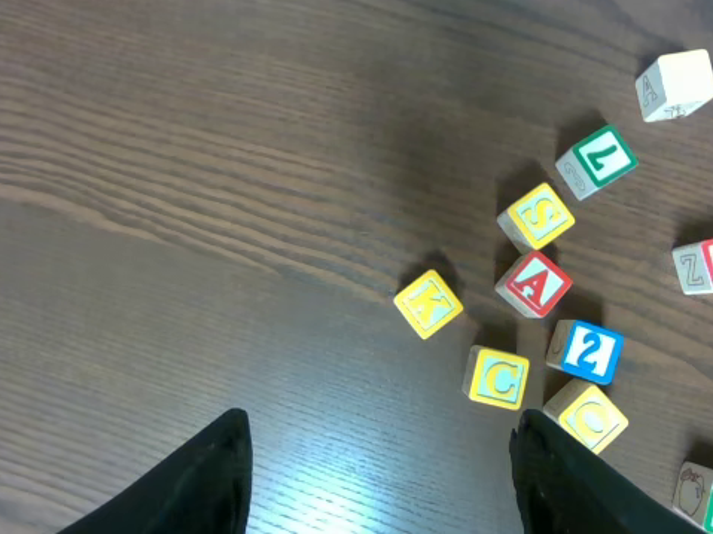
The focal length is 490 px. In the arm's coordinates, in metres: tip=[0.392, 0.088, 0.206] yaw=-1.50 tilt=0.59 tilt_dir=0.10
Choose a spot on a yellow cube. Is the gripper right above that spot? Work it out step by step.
Yellow cube: pixel (579, 408)
Where the gripper would land: (380, 363)
Gap right in the image: about 0.112 m
Gap up in the image: about -0.021 m
Image right, in the arm's axes = (cos(yaw), sin(yaw)) = (cos(-1.50), sin(-1.50)) = (0.071, -0.997)
Image up, in the arm's axes = (-sin(yaw), cos(yaw)) = (0.997, 0.071)
Move = gap right * image right + gap up * image up = 0.112 * (0.071, -0.997) + (-0.021) * (0.997, 0.071) = (-0.013, -0.113) m
Target = tip + move = (0.392, 0.088) + (-0.013, -0.113) = (0.379, -0.025) m
Distance to move = sqrt((-0.013)^2 + (-0.113)^2) = 0.114 m
Lined up (within 0.02 m)? 0.114 >= 0.02, so no
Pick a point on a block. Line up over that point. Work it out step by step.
Block: pixel (676, 87)
Where the gripper would land: (380, 363)
Gap right in the image: about 0.175 m
Gap up in the image: about 0.167 m
Image right, in the arm's axes = (cos(yaw), sin(yaw)) = (cos(-1.50), sin(-1.50)) = (0.071, -0.997)
Image up, in the arm's axes = (-sin(yaw), cos(yaw)) = (0.997, 0.071)
Move = gap right * image right + gap up * image up = 0.175 * (0.071, -0.997) + 0.167 * (0.997, 0.071) = (0.179, -0.163) m
Target = tip + move = (0.392, 0.088) + (0.179, -0.163) = (0.571, -0.075) m
Distance to move = sqrt(0.179^2 + (-0.163)^2) = 0.242 m
Lined up before moving (within 0.02 m)? 0.242 >= 0.02, so no
